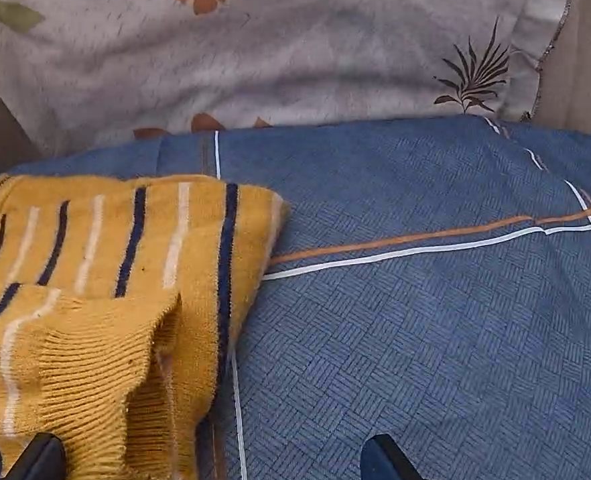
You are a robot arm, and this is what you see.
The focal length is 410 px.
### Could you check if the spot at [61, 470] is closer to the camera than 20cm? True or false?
True

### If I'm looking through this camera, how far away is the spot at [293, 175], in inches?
Its depth is about 9.5in.

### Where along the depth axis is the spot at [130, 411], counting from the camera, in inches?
3.9in from the camera.

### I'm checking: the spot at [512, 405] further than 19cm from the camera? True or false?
False

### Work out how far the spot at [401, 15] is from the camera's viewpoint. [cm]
Depth: 24.7cm.

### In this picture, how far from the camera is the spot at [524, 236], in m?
Depth: 0.201m.

